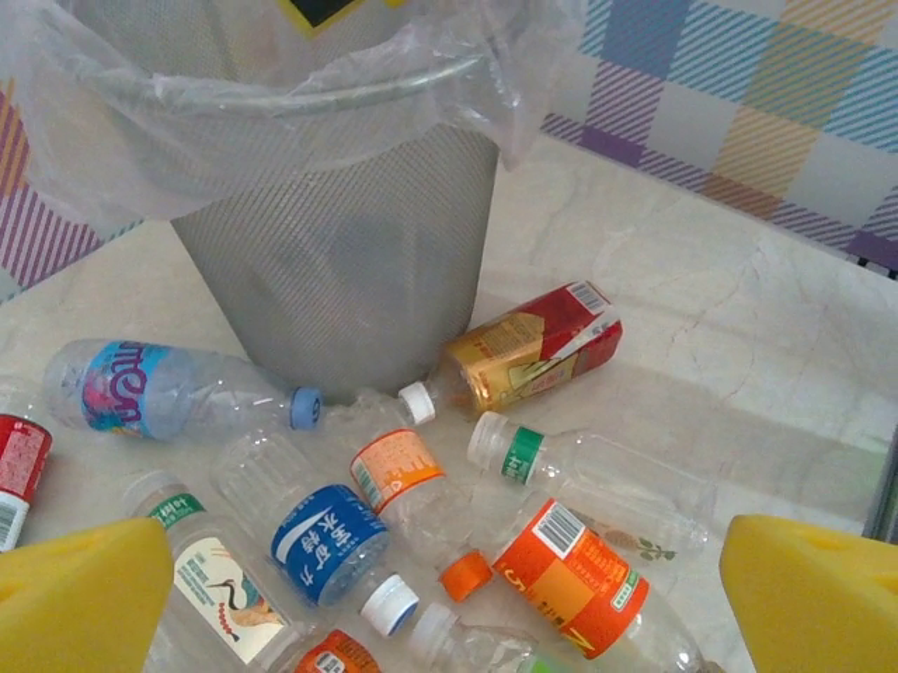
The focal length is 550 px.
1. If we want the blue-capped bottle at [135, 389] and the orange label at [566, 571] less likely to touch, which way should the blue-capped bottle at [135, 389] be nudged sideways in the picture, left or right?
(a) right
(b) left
(b)
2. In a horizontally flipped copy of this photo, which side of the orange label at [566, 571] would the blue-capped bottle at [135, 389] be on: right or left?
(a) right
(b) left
(a)
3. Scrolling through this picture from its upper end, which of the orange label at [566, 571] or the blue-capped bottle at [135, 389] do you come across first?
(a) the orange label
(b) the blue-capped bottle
(b)
